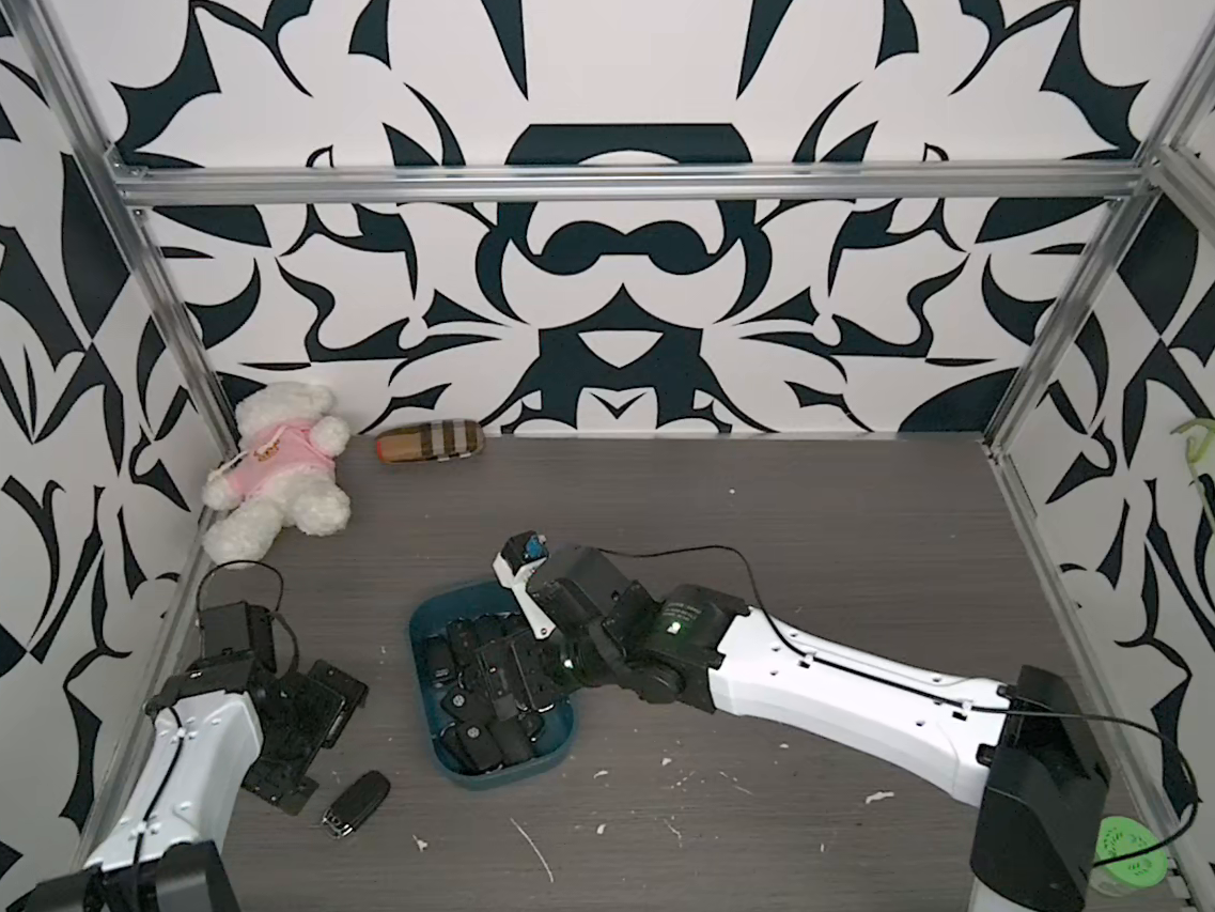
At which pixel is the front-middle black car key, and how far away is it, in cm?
(441, 661), 96.2 cm
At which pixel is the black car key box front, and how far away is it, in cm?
(465, 746), 89.1 cm
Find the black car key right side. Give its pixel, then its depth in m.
(541, 691), 0.697 m
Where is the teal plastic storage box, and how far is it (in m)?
(437, 606), 0.967 m
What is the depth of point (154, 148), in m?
0.916
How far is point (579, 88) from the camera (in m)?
0.879
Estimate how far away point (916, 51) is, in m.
0.851
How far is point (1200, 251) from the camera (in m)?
0.880
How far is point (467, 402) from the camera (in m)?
1.207
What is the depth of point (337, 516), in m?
0.993
